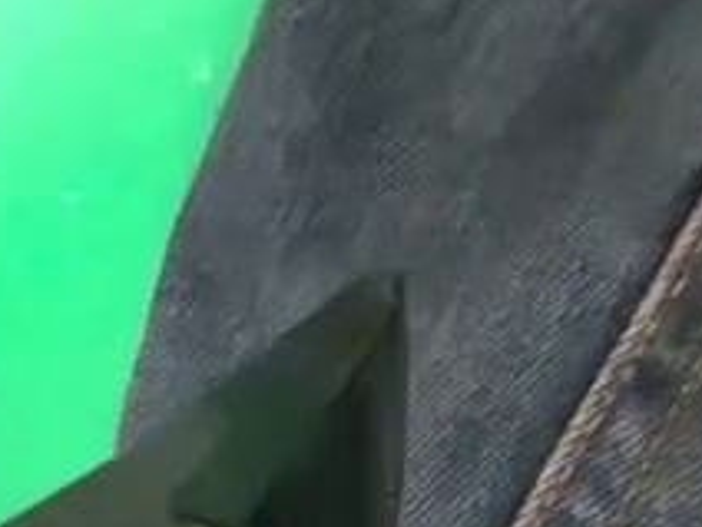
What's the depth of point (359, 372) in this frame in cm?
8.1
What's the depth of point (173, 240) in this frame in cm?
14.2
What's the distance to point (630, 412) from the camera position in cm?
13.3
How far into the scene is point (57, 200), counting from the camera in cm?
14.6
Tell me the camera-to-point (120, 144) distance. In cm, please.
13.8
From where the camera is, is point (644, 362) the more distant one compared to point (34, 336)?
no
